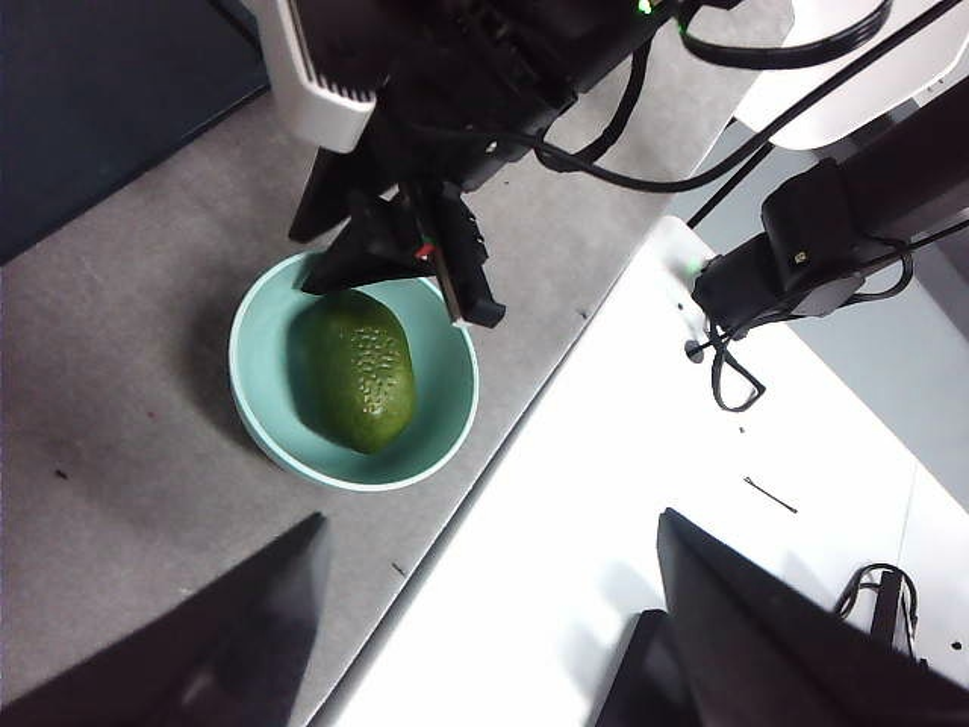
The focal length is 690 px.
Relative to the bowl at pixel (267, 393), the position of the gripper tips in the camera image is lower.
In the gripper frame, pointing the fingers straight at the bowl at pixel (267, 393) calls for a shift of 4.5 inches left and 2.5 inches down.
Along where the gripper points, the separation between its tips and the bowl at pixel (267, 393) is 8.3 inches.
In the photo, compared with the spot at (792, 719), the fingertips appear higher.
